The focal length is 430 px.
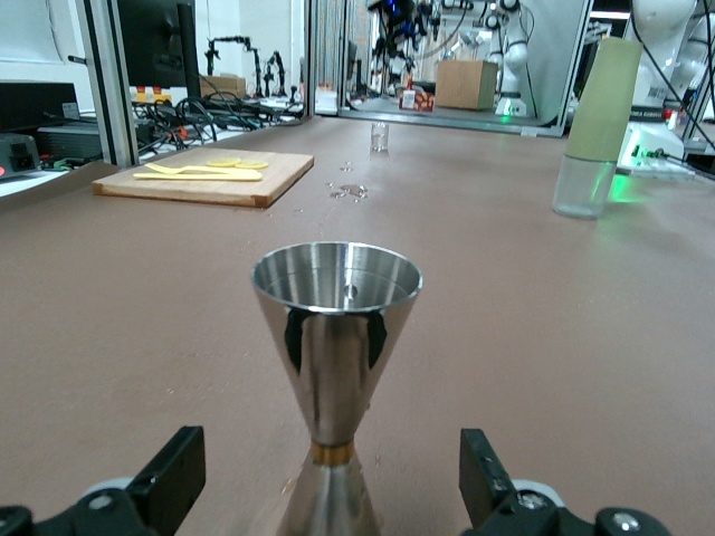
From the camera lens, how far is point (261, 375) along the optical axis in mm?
258

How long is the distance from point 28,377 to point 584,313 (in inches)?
15.42

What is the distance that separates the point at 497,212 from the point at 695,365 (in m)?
0.36

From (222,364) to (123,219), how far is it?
321 millimetres

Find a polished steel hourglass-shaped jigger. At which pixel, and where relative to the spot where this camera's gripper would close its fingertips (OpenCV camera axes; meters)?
[334, 380], offset (0.003, -0.033, -0.047)

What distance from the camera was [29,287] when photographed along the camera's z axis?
0.34 metres

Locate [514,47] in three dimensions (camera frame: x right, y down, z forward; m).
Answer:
(0.950, -1.397, 2.665)

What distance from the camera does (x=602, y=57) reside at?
558mm

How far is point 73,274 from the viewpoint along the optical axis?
36.2 cm

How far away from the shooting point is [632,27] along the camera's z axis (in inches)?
34.87

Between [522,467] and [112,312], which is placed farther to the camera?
[112,312]

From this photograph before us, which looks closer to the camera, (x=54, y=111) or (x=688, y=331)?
(x=688, y=331)

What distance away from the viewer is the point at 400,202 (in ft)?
2.10

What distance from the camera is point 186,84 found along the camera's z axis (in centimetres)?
133.5

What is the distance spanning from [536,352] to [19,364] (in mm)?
327

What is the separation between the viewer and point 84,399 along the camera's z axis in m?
0.23

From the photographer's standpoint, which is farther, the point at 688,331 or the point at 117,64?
the point at 117,64

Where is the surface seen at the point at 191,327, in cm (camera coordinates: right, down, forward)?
(-11.8, 3.8, 30.0)
